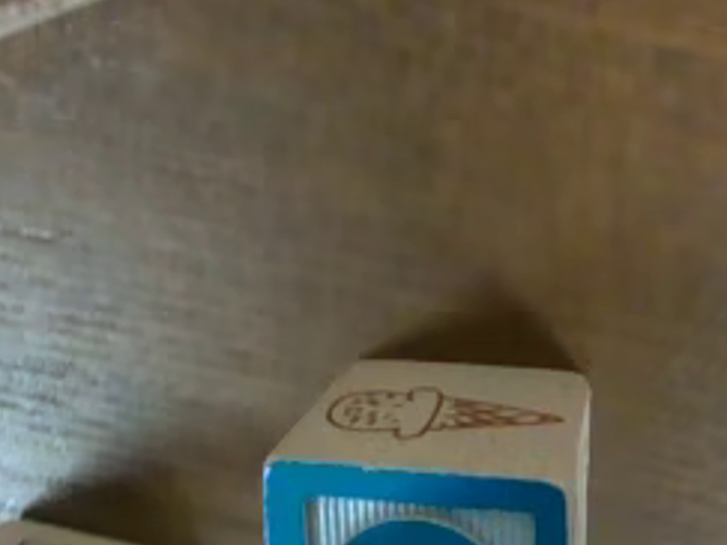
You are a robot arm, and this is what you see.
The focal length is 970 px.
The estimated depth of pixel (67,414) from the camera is 13.7cm.
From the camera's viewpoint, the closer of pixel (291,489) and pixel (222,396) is pixel (291,489).
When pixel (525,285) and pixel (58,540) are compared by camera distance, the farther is pixel (58,540).
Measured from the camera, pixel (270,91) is 11.8cm away.
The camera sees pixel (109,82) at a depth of 12.4cm.
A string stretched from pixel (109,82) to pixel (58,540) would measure 6.3cm.
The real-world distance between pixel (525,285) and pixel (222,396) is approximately 4.3cm.
